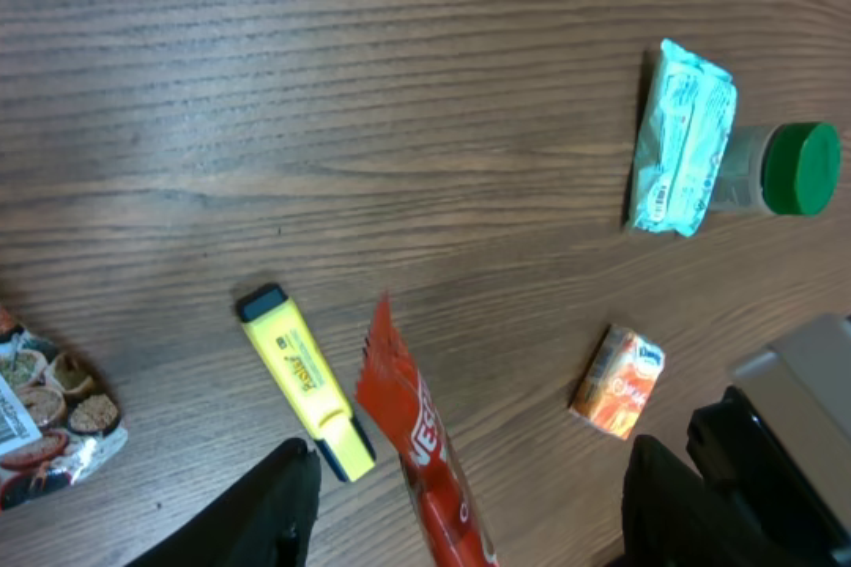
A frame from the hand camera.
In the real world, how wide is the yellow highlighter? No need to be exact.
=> About 24 mm
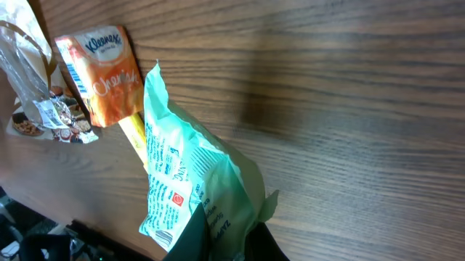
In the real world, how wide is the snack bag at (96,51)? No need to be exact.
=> About 51 mm
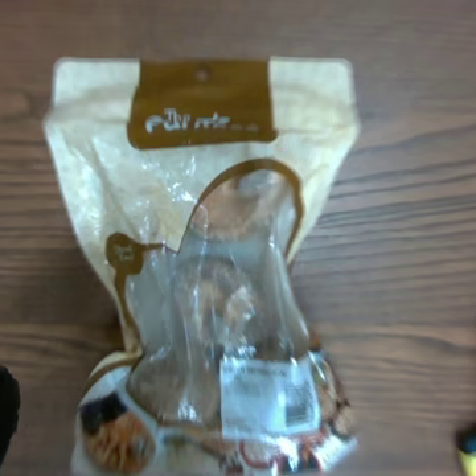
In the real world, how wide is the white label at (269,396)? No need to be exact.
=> About 47 mm
